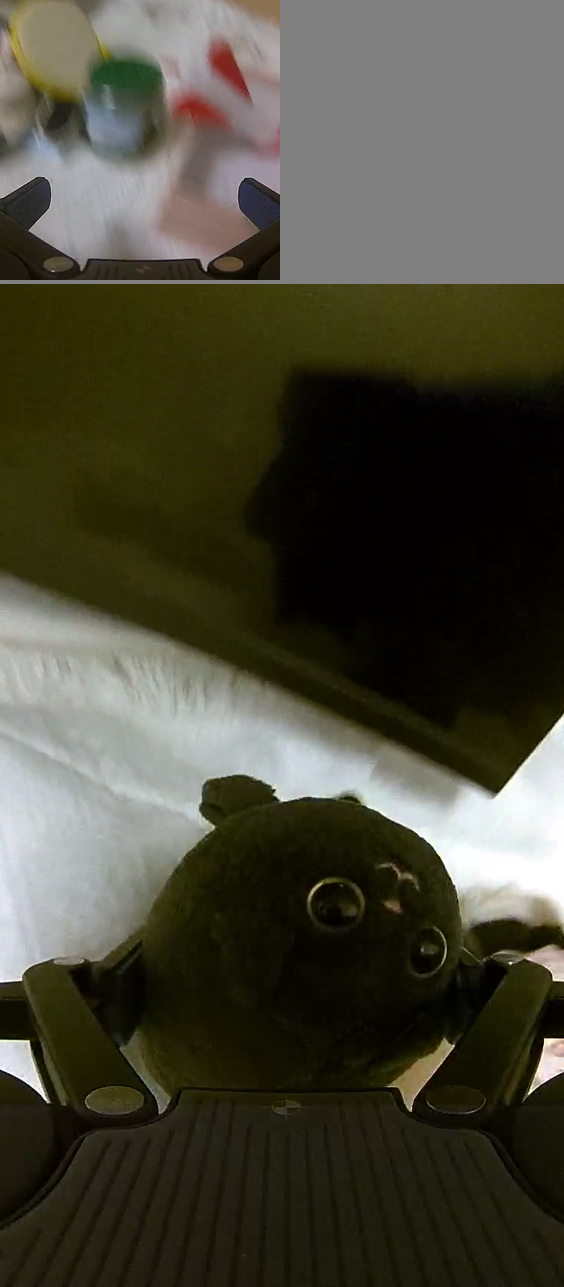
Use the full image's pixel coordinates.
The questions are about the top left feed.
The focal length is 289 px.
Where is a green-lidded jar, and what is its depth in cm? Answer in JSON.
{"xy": [126, 104], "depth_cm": 22.0}
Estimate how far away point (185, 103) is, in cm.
22.3
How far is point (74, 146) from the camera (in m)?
0.24
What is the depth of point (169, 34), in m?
0.40
